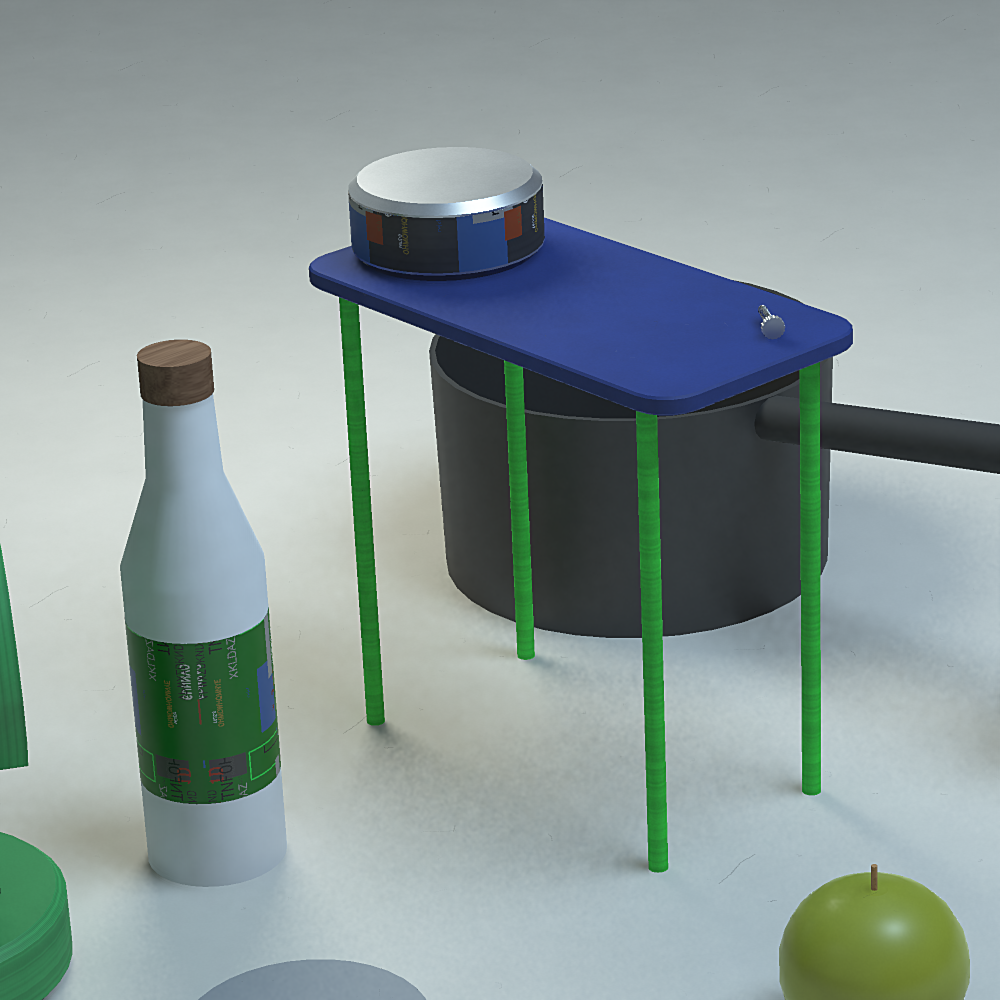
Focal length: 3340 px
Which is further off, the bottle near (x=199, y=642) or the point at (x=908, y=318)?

the point at (x=908, y=318)

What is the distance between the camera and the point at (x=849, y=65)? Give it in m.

2.46 m

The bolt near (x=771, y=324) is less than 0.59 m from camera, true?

no

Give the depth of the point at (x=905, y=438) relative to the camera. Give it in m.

1.50 m

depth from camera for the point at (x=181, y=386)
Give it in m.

1.34 m

